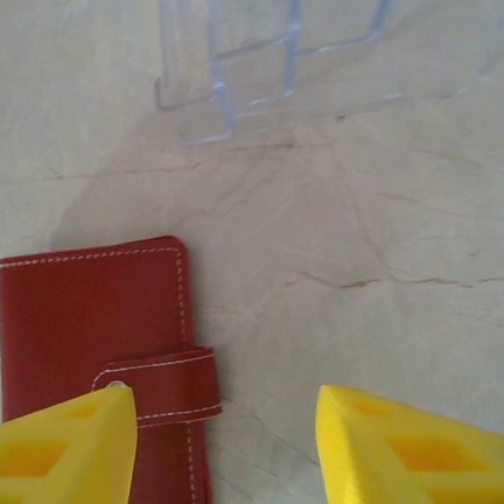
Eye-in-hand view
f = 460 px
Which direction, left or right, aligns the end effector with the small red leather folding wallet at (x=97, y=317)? left
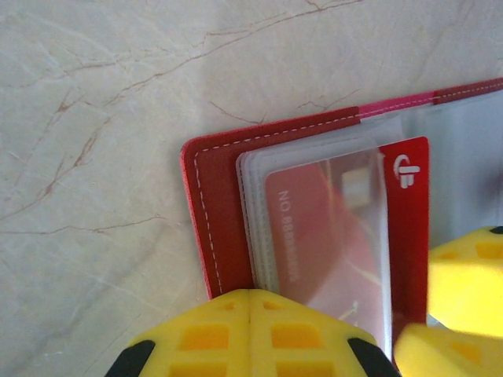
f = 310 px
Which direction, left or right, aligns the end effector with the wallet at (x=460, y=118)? right
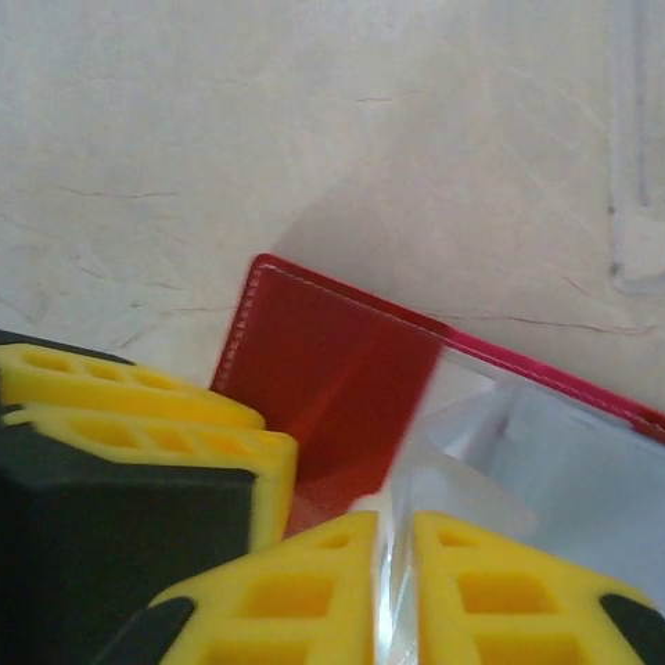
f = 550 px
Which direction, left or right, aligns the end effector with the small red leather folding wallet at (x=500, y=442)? right
